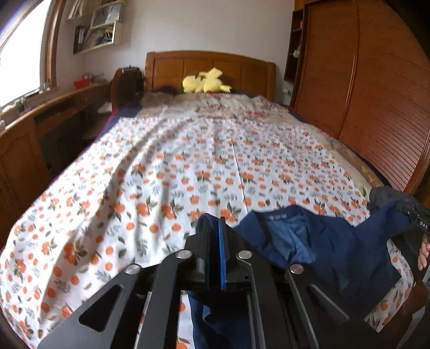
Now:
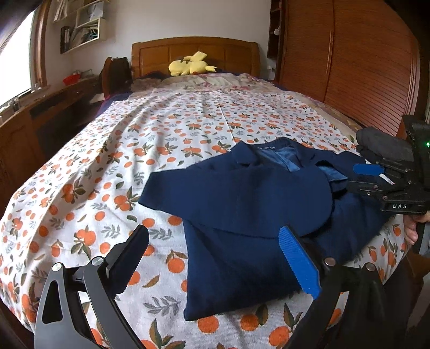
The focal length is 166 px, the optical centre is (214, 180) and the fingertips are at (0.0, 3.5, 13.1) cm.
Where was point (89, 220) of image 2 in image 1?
[95, 291]
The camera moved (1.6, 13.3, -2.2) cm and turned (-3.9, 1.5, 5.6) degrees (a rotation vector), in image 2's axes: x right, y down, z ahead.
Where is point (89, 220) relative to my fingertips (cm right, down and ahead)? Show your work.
Match in image 1: (95, 291)
Lens distortion: too large to triangulate
Depth: about 21.3 cm
Right of the camera: about -20.8 cm
Down from the camera: about 6.7 cm
From the fingertips = (right, down, depth) - fingertips = (-20.8, 6.7, 21.3) - (0.0, 3.5, 13.1) = (-20.8, 3.2, 8.2) cm
Between the fingers? no
